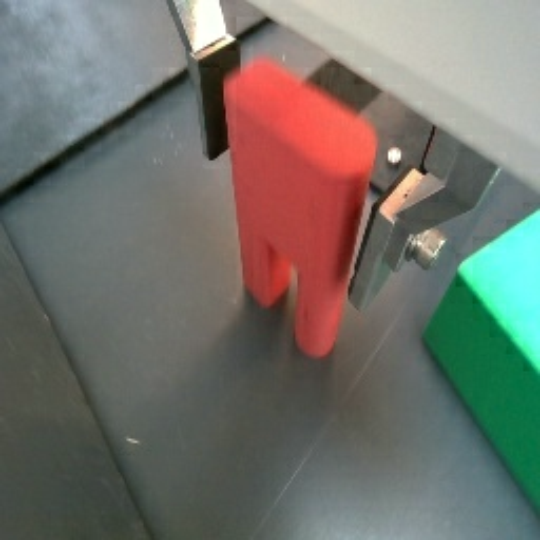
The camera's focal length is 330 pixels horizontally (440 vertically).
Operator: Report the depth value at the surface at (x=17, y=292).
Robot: 19.2 centimeters
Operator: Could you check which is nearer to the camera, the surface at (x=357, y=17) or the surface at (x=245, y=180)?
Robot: The surface at (x=357, y=17)
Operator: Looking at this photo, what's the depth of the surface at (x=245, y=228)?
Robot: 17.1 centimeters
